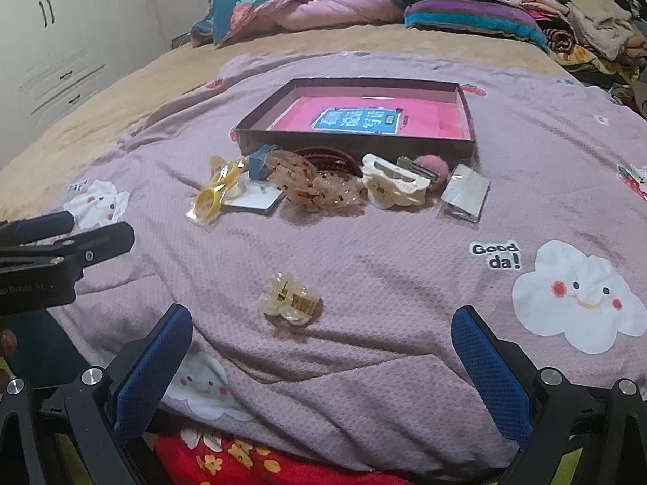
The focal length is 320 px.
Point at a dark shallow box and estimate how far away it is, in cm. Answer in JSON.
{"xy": [390, 119], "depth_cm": 45.2}
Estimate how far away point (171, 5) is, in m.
2.185
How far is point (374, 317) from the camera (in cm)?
22.7
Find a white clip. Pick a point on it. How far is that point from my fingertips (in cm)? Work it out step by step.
Where the fingertips would meet: pixel (324, 307), depth ≈ 12.9 cm
White clip: pixel (390, 185), depth ≈ 30.1 cm
Forward = object depth − fingertip depth = 30.1 − 12.9 = 17.2 cm
Right of the fingertips ≈ 6.4 cm
Down from the fingertips ≈ -7.0 cm
Distance = √(forward² + right² + down²) = √(17.2² + 6.4² + (-7.0)²) = 19.6 cm
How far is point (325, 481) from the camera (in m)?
0.211
